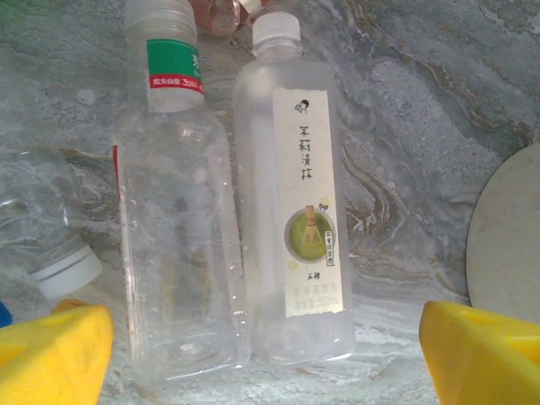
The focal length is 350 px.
| TCP to the white label at <295, 209> along tool axis | 97 millimetres |
| fingertip-to-white label at <295, 209> lateral offset | Right by 17 millimetres |
